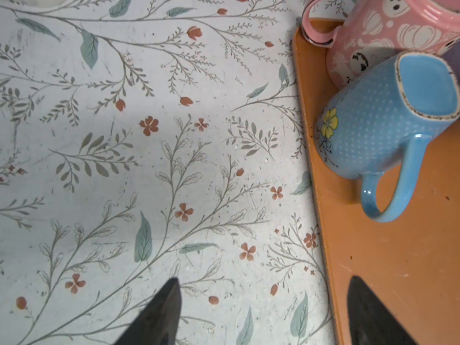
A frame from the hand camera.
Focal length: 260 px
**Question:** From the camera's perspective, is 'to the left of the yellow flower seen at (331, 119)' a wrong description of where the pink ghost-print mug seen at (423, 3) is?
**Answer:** yes

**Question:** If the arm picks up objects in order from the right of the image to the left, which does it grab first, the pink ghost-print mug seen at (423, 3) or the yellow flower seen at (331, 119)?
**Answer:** the pink ghost-print mug

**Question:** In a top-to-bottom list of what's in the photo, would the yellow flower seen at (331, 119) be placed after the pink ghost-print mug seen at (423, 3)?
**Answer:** yes

